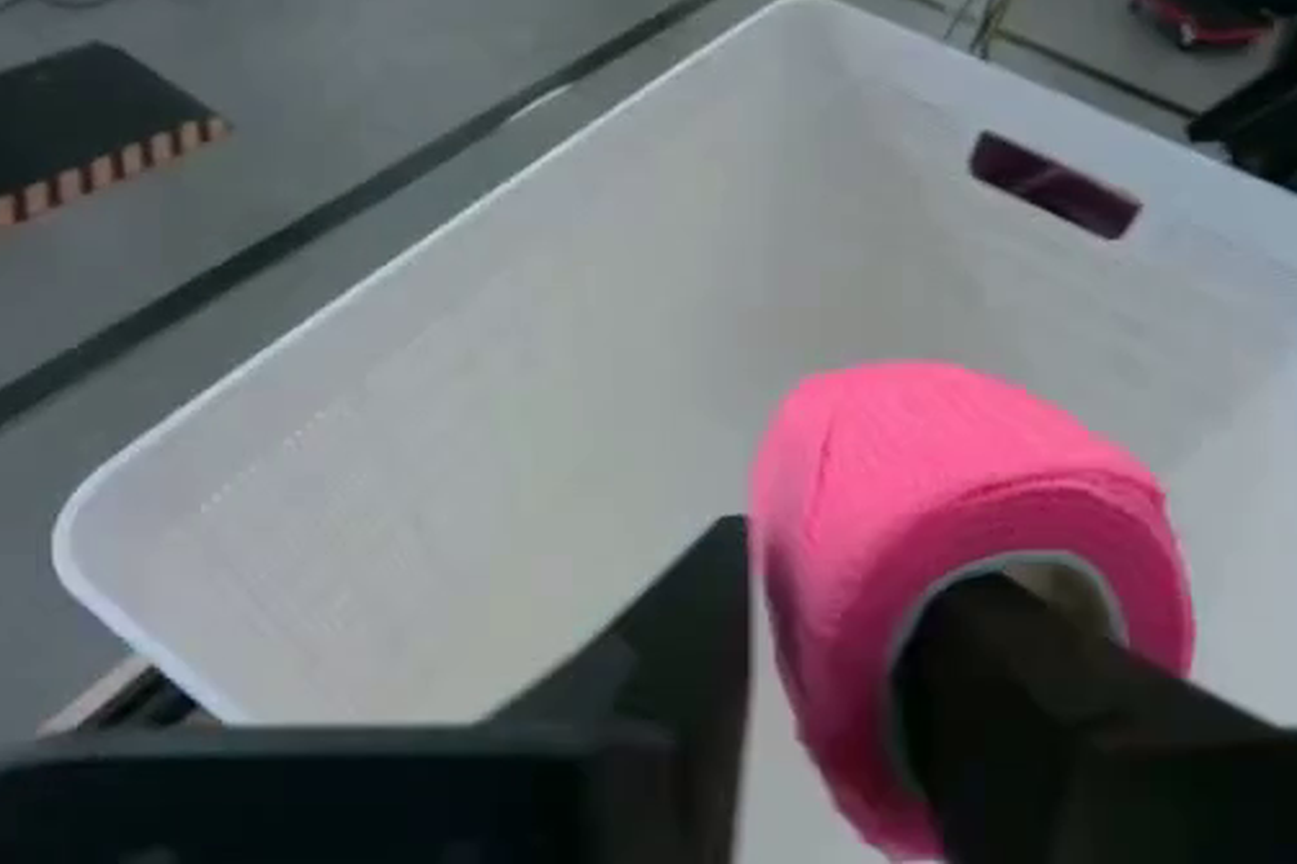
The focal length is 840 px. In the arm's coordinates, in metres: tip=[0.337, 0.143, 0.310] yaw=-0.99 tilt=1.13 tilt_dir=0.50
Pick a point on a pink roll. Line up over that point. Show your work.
Pink roll: at (970, 542)
Going straight down, the gripper lands at: (821, 552)
Error right in the picture: about 0.008 m
Error up in the picture: about -0.015 m
Picture right, in the arm's axes = (cos(yaw), sin(yaw)) = (cos(-0.99), sin(-0.99)) = (0.549, -0.836)
Picture up, in the arm's axes = (-sin(yaw), cos(yaw)) = (0.836, 0.549)
Move = error right * picture right + error up * picture up = 0.008 * (0.549, -0.836) + (-0.015) * (0.836, 0.549) = (-0.008, -0.015) m
New position = tip + move = (0.337, 0.143) + (-0.008, -0.015) = (0.329, 0.128) m
Length of the move = sqrt((-0.008)^2 + (-0.015)^2) = 0.017 m
Already lined up (within 0.02 m)? 0.017 < 0.02, so yes
